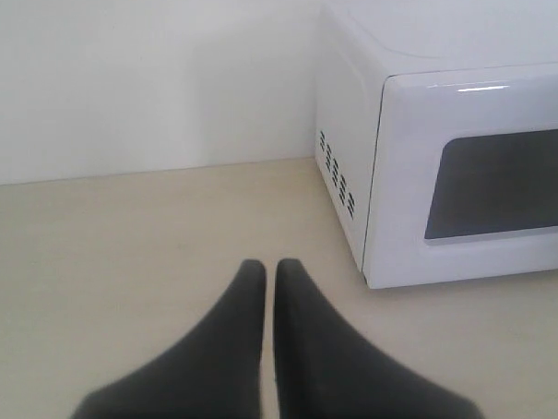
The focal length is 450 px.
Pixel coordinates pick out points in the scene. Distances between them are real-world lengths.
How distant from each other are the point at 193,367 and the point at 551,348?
0.469 m

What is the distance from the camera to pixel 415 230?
1.444ft

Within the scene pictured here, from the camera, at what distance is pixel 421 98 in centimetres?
36.1

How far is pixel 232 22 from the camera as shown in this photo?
579mm

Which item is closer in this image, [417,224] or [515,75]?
[515,75]

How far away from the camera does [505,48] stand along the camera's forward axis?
0.418 m

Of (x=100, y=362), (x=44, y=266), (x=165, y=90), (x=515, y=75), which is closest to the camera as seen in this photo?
(x=515, y=75)

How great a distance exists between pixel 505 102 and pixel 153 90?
444 millimetres

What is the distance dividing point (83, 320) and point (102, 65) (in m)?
0.326

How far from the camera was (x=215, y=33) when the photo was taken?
58.4 centimetres

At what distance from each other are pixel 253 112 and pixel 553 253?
414mm

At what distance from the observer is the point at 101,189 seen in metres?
0.672

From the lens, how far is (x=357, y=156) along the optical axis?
46.6 cm

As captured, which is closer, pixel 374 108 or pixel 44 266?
pixel 374 108

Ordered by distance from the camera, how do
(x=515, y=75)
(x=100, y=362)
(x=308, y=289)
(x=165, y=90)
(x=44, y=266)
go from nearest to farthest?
(x=308, y=289), (x=515, y=75), (x=100, y=362), (x=44, y=266), (x=165, y=90)

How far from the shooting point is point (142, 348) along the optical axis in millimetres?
447

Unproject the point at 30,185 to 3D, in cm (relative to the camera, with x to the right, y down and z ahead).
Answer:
(-37.4, -3.7, 68.8)

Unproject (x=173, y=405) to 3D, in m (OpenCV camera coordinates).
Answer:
(-0.012, 0.023, 0.055)

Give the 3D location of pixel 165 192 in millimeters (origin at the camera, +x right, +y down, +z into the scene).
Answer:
(-166, -25, 664)

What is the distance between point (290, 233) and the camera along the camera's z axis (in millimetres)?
581

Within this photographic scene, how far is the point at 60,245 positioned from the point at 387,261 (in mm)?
397

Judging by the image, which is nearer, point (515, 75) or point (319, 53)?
point (515, 75)

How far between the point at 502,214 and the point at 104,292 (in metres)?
0.419
